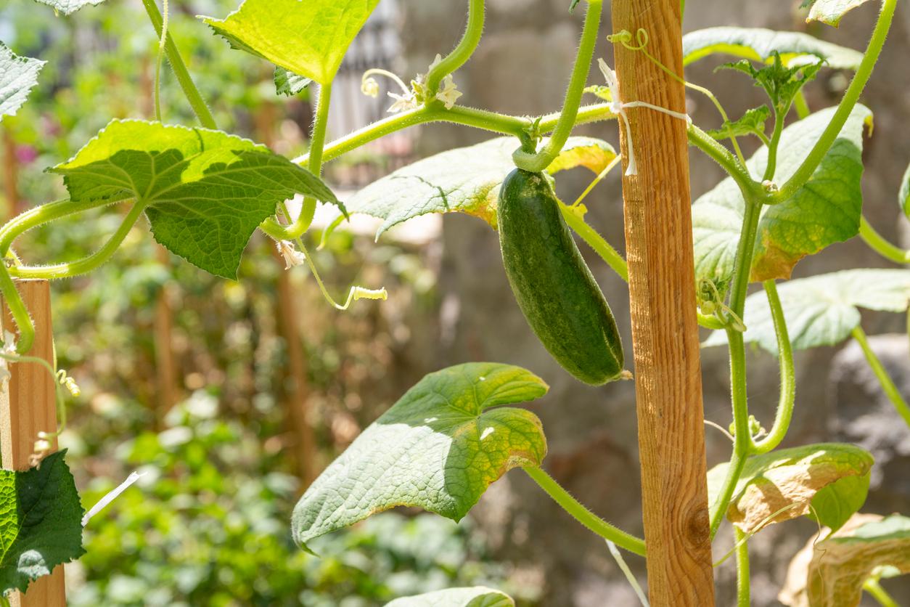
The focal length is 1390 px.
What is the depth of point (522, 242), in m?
0.753
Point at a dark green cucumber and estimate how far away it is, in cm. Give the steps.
Location: (556, 281)
Edge pixels: (509, 174), (601, 383)
Apparent size = √((601 - 509)² + (383 - 174)²) = 228 px
Actual size ≈ 12.4 cm
Distance from the camera = focal length × actual size / apparent size = 1390 × 12.4 / 228 = 75.6 cm
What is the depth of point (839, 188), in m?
0.846
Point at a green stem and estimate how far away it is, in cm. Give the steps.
Location: (738, 359)
Edge pixels: (713, 534), (749, 198)
Apparent size = √((749 - 713)² + (534 - 198)²) = 338 px
Actual size ≈ 19.5 cm
Distance from the camera = focal length × actual size / apparent size = 1390 × 19.5 / 338 = 80.2 cm
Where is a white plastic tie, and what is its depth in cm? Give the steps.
Location: (624, 117)
Edge pixels: (602, 59), (637, 174)
Apparent size = √((637 - 602)² + (174 - 59)²) = 120 px
Actual size ≈ 6.3 cm
Distance from the camera = focal length × actual size / apparent size = 1390 × 6.3 / 120 = 73.0 cm
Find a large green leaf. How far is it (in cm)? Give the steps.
Location: (189, 186)
Edge pixels: (50, 169), (342, 208)
Apparent size = √((342 - 50)² + (208 - 169)²) = 295 px
Actual size ≈ 14.9 cm
Distance from the camera = focal length × actual size / apparent size = 1390 × 14.9 / 295 = 70.2 cm
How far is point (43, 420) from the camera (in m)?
0.795
